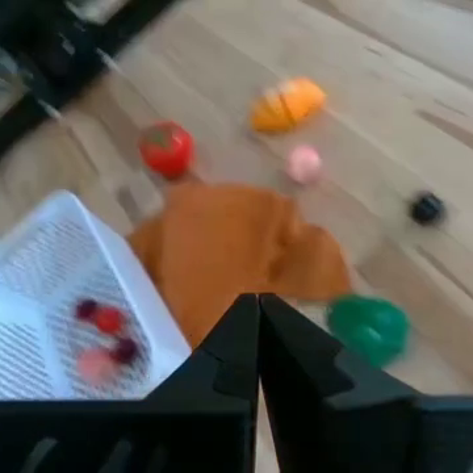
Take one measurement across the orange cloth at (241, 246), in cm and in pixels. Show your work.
True span ≈ 14.8 cm
Endpoints: (152, 278), (307, 223)
Span in pixels = √((307 − 152)² + (278 − 223)²) = 164 px
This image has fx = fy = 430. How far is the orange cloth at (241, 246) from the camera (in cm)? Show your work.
Depth = focal length × true span / span in pixels = 430 × 14.8 / 164 = 38.8 cm
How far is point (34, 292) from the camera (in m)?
0.424
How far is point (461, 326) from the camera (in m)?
0.286
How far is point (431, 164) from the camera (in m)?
0.344
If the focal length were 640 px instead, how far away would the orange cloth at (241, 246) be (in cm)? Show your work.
Depth = focal length × true span / span in pixels = 640 × 14.8 / 164 = 57.8 cm
